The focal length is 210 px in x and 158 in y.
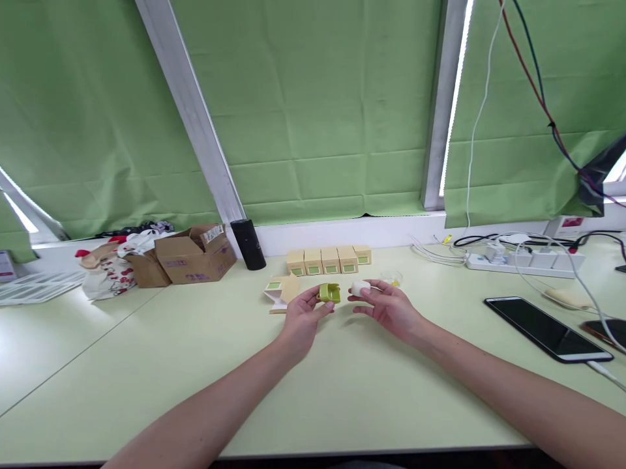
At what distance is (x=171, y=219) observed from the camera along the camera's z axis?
88.6 cm

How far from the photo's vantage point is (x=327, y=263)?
0.619 m

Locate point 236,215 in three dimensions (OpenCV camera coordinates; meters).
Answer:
(-0.289, -0.096, 0.794)

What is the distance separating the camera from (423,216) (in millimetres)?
781

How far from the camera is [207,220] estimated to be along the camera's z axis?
2.837 feet

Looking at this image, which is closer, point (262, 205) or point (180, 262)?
point (180, 262)

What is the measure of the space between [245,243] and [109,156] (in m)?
0.635

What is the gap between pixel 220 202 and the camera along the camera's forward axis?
2.528 ft

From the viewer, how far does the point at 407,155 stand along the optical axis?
72.1cm

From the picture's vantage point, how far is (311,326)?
1.105ft

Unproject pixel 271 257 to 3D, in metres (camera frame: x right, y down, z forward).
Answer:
(-0.154, 0.116, 0.790)

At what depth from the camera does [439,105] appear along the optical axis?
1.979 feet

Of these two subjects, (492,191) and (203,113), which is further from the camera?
(492,191)

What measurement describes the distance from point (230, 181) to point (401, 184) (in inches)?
24.79

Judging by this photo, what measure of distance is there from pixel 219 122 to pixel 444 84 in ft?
2.212

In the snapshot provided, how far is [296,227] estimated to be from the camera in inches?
31.25

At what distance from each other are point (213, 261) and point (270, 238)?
0.229 m

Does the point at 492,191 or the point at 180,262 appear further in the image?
the point at 492,191

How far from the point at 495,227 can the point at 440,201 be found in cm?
24.5

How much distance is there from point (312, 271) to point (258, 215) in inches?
15.31

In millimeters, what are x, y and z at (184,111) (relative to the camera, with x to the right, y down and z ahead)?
(-382, -484, 622)
